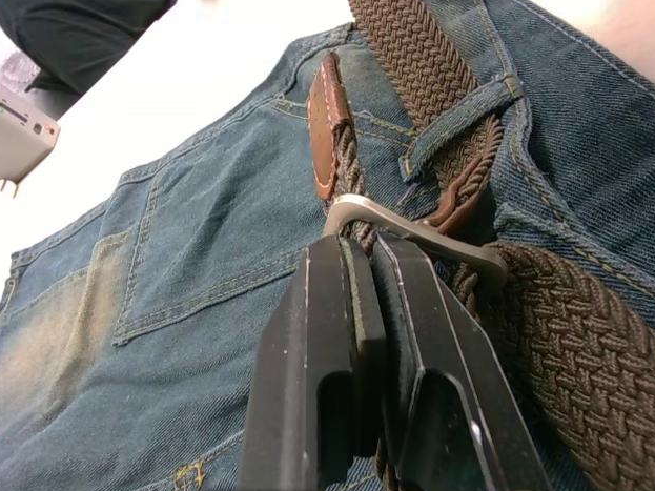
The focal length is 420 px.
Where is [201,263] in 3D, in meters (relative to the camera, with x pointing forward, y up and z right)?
(0.254, -0.011, -0.078)

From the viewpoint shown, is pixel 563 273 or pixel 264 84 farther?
pixel 264 84

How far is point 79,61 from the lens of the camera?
788 millimetres

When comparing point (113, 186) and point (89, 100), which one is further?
point (89, 100)

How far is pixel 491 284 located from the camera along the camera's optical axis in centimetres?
10.2

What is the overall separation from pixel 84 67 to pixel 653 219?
946 mm

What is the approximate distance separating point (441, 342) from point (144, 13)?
90.0 cm

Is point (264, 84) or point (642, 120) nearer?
point (642, 120)

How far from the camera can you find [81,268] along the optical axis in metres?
0.352

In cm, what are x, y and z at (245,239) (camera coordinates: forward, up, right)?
(24.2, 0.4, -4.8)

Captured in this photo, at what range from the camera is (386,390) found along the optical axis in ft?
0.215

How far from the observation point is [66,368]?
0.278 metres

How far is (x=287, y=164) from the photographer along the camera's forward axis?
0.837 feet

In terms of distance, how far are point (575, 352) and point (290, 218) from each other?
0.160 m

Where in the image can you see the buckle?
(414, 230)

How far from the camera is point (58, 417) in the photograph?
0.811ft

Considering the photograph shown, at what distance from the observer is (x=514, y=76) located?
0.525 feet

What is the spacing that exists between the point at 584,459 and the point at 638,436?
12 millimetres
